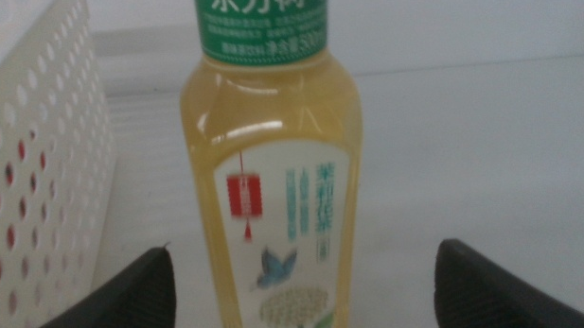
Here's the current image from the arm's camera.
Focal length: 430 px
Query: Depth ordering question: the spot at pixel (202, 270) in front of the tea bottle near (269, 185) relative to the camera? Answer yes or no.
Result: No.
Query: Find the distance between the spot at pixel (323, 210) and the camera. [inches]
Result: Approximately 5.7in.
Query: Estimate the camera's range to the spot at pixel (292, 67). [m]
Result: Approximately 0.129m.
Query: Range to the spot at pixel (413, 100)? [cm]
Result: Approximately 41.2cm.
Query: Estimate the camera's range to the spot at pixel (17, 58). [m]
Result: Approximately 0.160m.
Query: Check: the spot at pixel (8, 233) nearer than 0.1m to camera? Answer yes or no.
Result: No.
